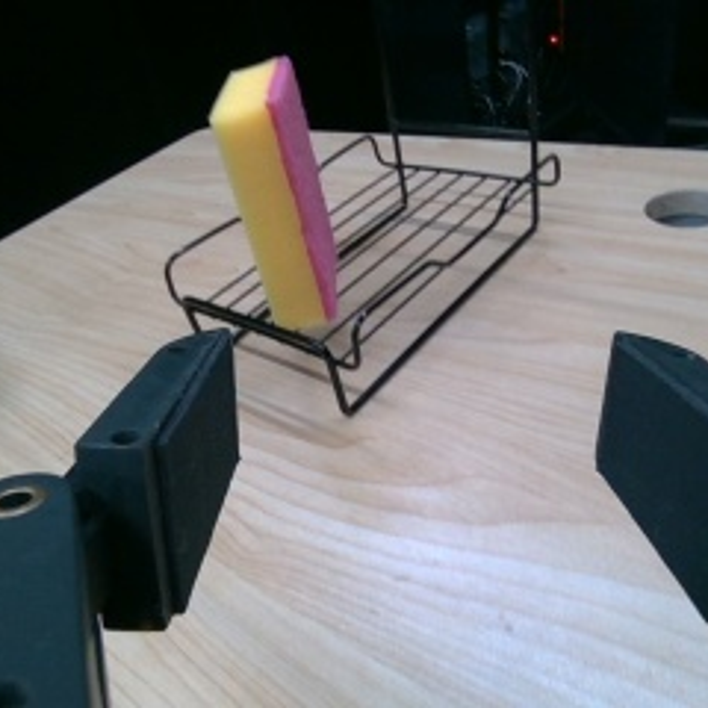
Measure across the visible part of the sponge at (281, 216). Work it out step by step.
Actual span ≈ 12.0 cm
Edges: (244, 68), (309, 325)
Span in the image = √((309 - 244)² + (325 - 68)²) = 265 px
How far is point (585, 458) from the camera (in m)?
0.264
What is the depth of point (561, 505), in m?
0.249
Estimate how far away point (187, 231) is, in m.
0.524
